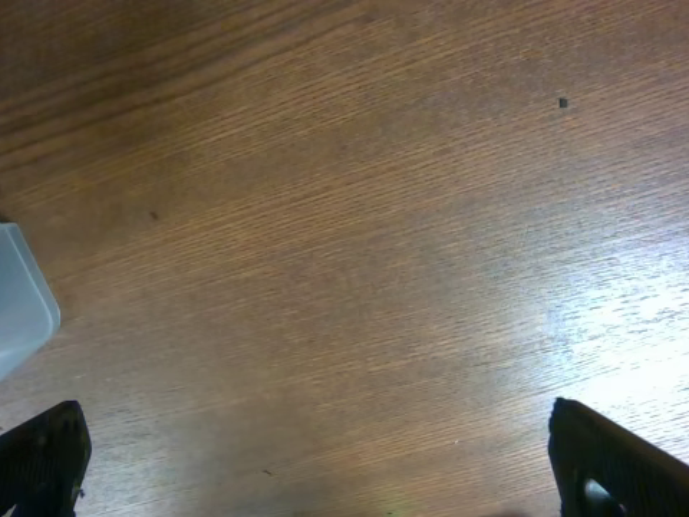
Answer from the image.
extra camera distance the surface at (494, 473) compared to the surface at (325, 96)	4.9 centimetres.
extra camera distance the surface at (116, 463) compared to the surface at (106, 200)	4.2 centimetres.
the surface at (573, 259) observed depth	25.8 centimetres.
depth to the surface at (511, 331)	26.9 centimetres.
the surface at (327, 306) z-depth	26.9 centimetres.
